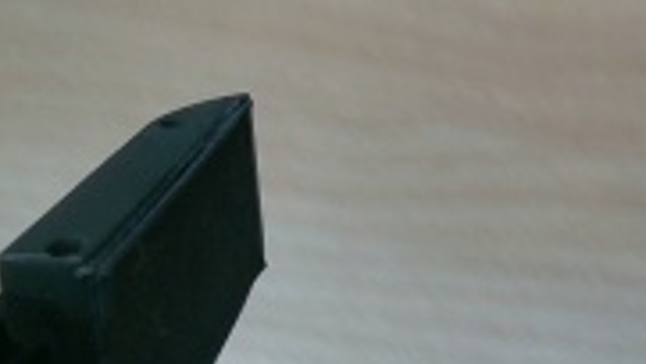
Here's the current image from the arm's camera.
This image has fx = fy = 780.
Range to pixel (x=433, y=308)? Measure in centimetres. 15.9 centimeters.
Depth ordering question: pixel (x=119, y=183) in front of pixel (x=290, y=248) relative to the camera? Yes.
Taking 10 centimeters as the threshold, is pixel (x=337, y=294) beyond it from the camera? Yes.
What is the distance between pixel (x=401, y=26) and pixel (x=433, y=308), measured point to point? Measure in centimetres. 7.4 centimeters.
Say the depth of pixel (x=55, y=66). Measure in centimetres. 21.6 centimeters.
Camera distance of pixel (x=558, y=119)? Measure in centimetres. 17.1 centimeters.
